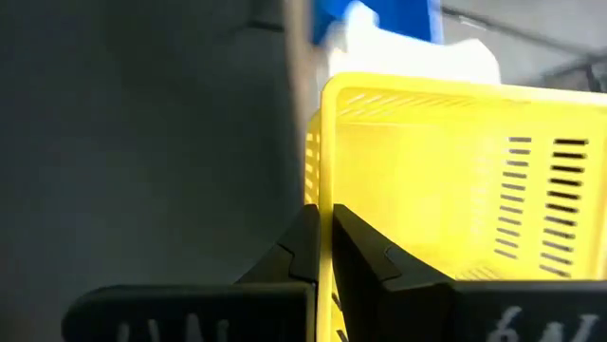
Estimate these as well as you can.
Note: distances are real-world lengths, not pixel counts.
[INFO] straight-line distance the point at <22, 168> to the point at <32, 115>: 65 millimetres
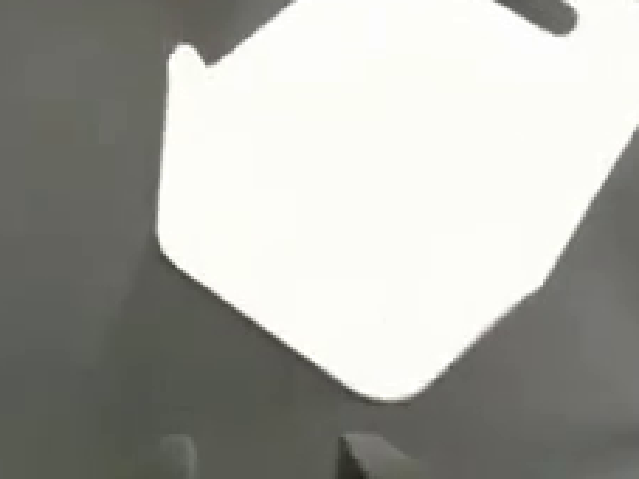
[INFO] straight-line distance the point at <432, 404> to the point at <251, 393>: 70 millimetres
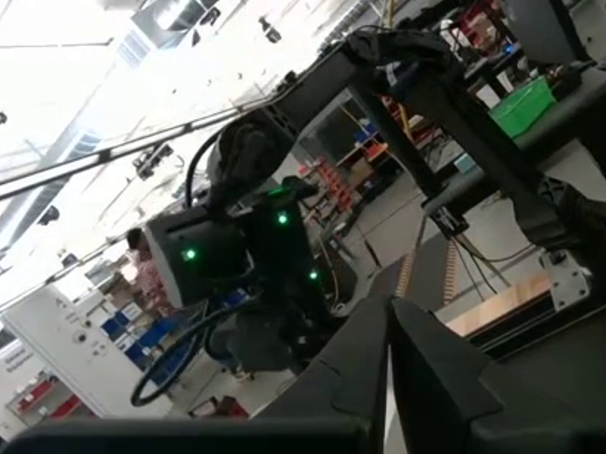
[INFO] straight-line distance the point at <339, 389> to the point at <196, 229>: 345 millimetres
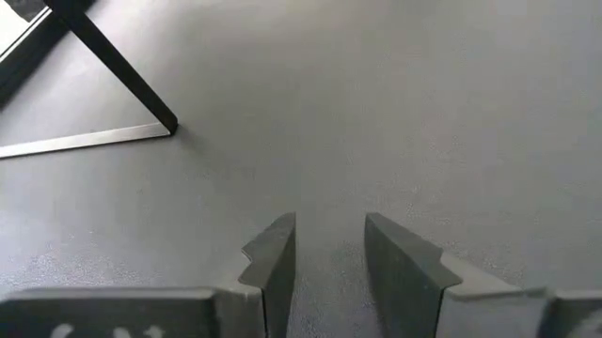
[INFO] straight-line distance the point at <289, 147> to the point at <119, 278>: 102 millimetres
